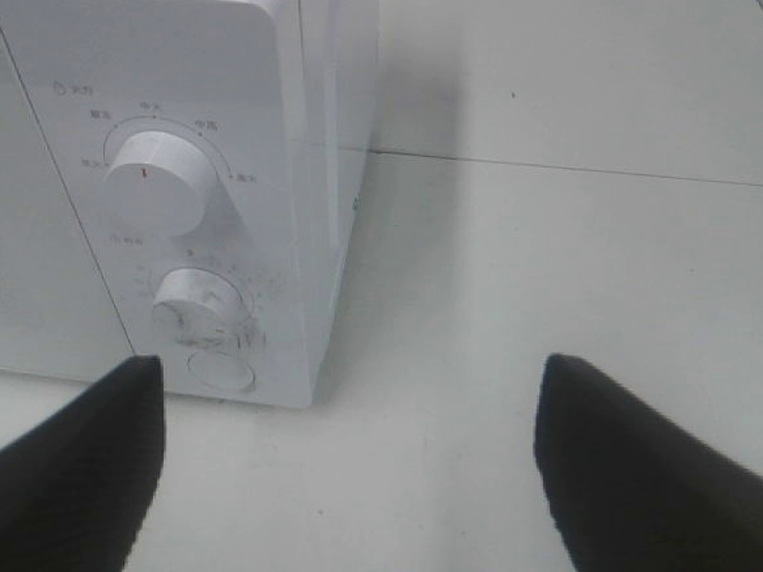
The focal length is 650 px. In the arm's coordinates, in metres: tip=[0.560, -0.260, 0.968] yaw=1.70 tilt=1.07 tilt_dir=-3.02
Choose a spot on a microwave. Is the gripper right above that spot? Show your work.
Microwave: pixel (12, 219)
Spot straight below the gripper: below the picture
Gap right in the picture: about -0.142 m
Gap up in the picture: about 0.138 m
Picture right, in the arm's axes = (cos(yaw), sin(yaw)) = (cos(1.70), sin(1.70)) = (-0.129, 0.992)
Picture up, in the arm's axes = (-sin(yaw), cos(yaw)) = (-0.992, -0.129)
Move = gap right * picture right + gap up * picture up = -0.142 * (-0.129, 0.992) + 0.138 * (-0.992, -0.129) = (-0.119, -0.159) m
Goal = tip + move = (0.560, -0.260) + (-0.119, -0.159) = (0.441, -0.419) m
Length of the move = sqrt((-0.119)^2 + (-0.159)^2) = 0.199 m
Lined up (within 0.02 m)? 0.199 >= 0.02, so no
